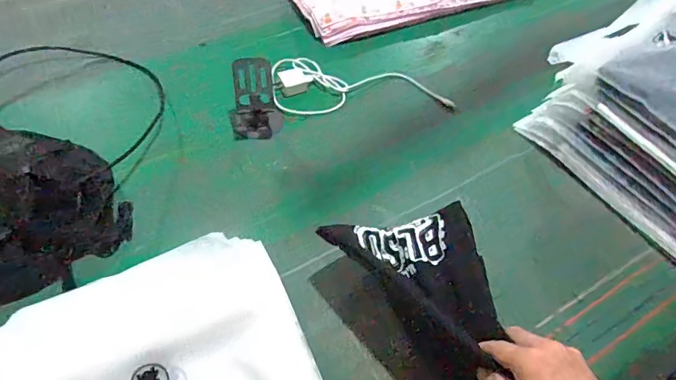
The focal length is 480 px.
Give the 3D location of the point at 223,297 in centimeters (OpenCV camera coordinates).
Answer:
(-12.9, 12.2, 54.0)

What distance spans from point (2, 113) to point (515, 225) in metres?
0.804

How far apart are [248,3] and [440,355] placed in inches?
30.37

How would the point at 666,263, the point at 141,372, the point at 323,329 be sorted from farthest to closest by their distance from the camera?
1. the point at 666,263
2. the point at 323,329
3. the point at 141,372

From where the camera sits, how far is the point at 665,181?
2.016 ft

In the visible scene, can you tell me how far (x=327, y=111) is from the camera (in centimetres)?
79.2

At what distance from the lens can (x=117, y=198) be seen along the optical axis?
2.165 feet

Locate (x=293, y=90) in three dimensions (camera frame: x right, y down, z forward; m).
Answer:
(-0.075, -0.166, 0.799)

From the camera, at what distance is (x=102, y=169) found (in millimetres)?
675

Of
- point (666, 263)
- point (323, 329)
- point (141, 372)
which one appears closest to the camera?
point (141, 372)

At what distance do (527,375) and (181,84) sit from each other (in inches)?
26.90

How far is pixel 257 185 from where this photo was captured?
27.33 inches

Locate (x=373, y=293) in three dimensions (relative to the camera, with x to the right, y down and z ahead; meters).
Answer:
(0.042, 0.124, 0.575)

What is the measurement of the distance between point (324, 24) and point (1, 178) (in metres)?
0.567

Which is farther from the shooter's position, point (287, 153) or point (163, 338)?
point (287, 153)

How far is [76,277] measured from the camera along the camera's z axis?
0.595 meters

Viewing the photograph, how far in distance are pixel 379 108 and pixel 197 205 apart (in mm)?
339

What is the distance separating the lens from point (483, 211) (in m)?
0.677

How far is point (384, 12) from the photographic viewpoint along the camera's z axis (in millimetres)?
918

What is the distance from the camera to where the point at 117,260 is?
61.2 centimetres

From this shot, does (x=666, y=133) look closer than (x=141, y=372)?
No

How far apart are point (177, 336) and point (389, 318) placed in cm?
23.6

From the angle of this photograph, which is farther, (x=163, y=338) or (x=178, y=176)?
(x=178, y=176)
